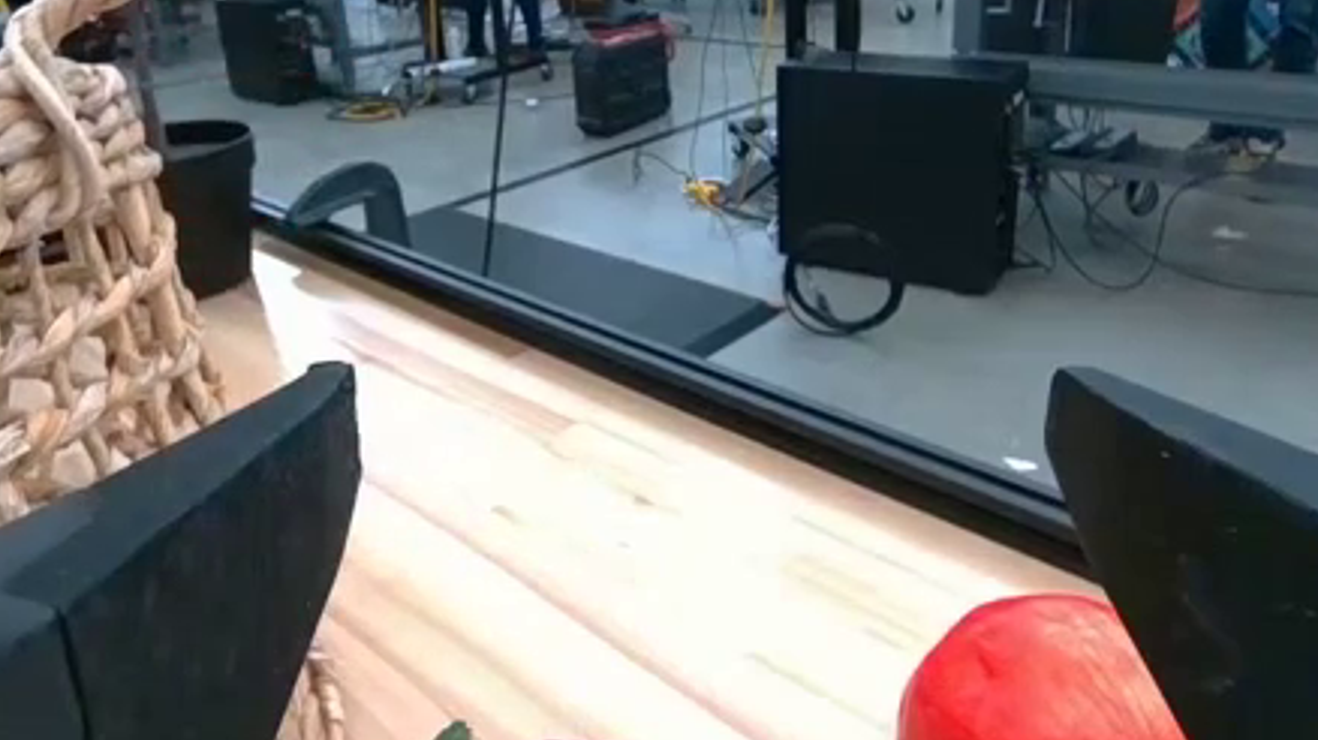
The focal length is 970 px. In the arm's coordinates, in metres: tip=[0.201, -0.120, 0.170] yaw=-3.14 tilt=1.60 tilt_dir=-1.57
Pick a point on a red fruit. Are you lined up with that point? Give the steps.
Red fruit: pixel (1033, 696)
Where the gripper would land if lowered straight down: below the picture
Offset right in the picture ≈ 0.074 m
Offset up in the picture ≈ 0.079 m
Picture right, in the arm's axes = (cos(yaw), sin(yaw)) = (cos(-3.14), sin(-3.14)) = (-1.000, -0.002)
Picture up, in the arm's axes = (-sin(yaw), cos(yaw)) = (0.002, -1.000)
Move = offset right · picture right + offset up · picture up = 0.074 · (-1.000, -0.002) + 0.079 · (0.002, -1.000) = (-0.074, -0.079) m
New position = tip + move = (0.201, -0.120) + (-0.074, -0.079) = (0.127, -0.199) m
Distance to move = √((-0.074)² + (-0.079)²) = 0.108 m
Lined up (within 0.02 m)? 0.108 ≥ 0.02, so no
